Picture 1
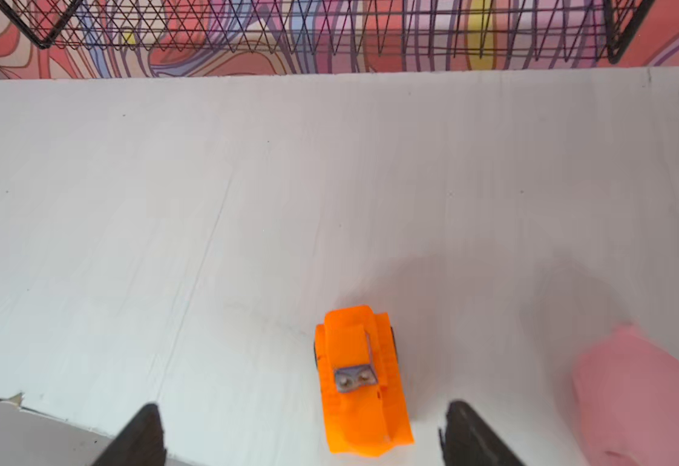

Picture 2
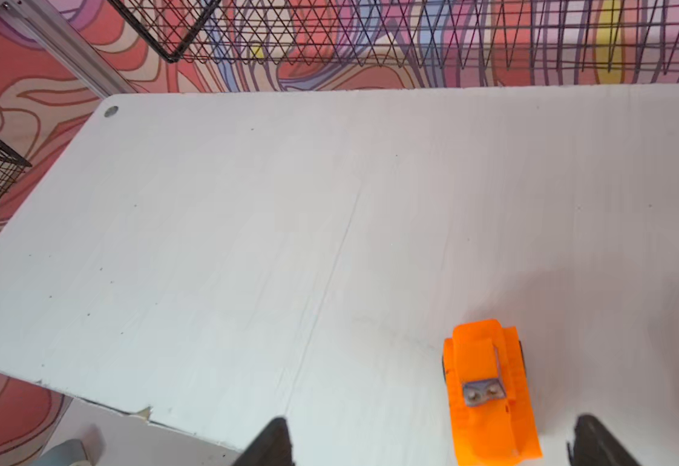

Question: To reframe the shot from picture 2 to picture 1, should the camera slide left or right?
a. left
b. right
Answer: b

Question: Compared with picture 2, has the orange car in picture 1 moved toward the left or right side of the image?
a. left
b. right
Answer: a

